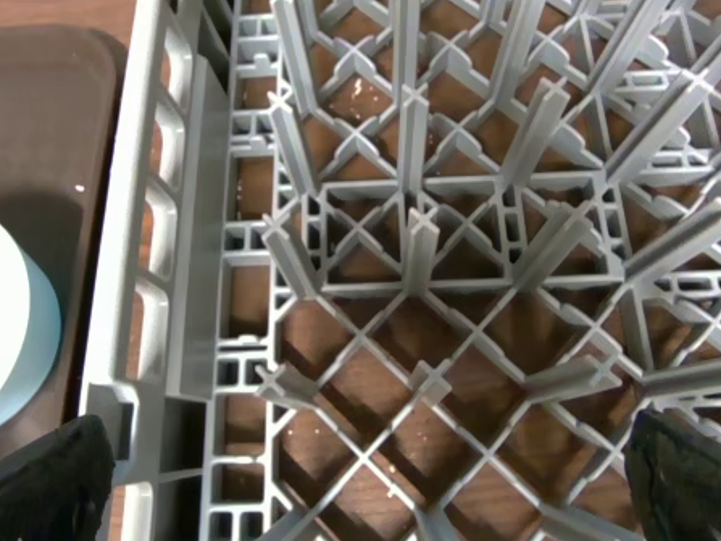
Query: What's the z-distance of the spot at (439, 58) from the camera? Give it in centimeters. Roughly is fine.
Result: 30 centimeters
Query: Find the distance between the spot at (631, 47) and the camera. Give it in centimeters. Roughly is fine.
Result: 26 centimeters
Query: Is it the spot at (170, 385) or the spot at (386, 99) that's farther from the camera?
Result: the spot at (386, 99)
Query: Say the depth of the spot at (629, 118). Give it in centimeters. Roughly is fine.
Result: 29 centimeters
Query: Out of the spot at (249, 381) and the spot at (236, 76), which is closer in?
Result: the spot at (249, 381)
Query: What's the length of the vector from the spot at (249, 381) to the spot at (629, 118)? Give it in centimeters. Roughly is fine.
Result: 25 centimeters
